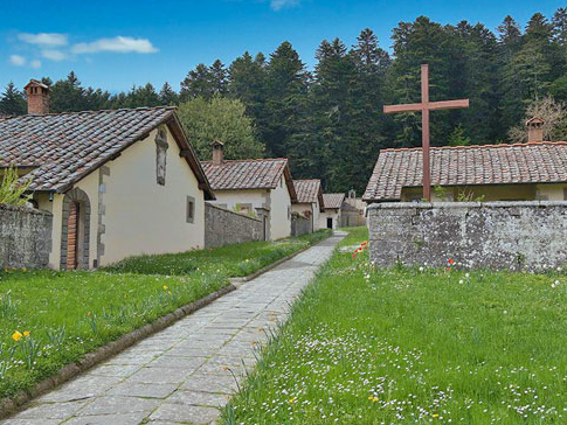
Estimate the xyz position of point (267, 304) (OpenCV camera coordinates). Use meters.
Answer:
(-0.29, 1.68, 8.62)

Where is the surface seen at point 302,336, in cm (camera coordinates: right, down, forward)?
(21, 140, 528)

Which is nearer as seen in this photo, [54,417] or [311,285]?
[54,417]

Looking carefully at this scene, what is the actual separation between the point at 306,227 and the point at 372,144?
21.9 meters

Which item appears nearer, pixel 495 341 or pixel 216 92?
pixel 495 341

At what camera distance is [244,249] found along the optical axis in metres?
19.2

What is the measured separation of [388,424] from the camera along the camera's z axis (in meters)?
3.01

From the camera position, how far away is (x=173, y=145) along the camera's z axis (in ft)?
56.7

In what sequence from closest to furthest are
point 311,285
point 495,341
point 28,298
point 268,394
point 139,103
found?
point 268,394 → point 495,341 → point 28,298 → point 311,285 → point 139,103

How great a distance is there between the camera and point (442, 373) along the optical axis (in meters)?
3.74

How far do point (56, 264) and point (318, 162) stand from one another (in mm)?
49885

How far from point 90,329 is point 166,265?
24.8 feet

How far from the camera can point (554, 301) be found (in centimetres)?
647

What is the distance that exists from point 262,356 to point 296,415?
1.29 meters

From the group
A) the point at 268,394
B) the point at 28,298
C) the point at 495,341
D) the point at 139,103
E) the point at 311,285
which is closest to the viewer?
the point at 268,394

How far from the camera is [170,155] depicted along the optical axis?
16.9 metres

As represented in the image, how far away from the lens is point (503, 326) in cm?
518

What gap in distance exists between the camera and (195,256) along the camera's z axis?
16087 mm

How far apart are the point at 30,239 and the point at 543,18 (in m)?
68.9

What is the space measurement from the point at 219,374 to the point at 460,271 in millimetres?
6469

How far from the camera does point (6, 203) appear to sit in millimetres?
9834

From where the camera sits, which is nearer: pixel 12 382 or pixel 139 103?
pixel 12 382

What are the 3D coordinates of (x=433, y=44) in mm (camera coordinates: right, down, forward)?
(18474, -20694, 57075)
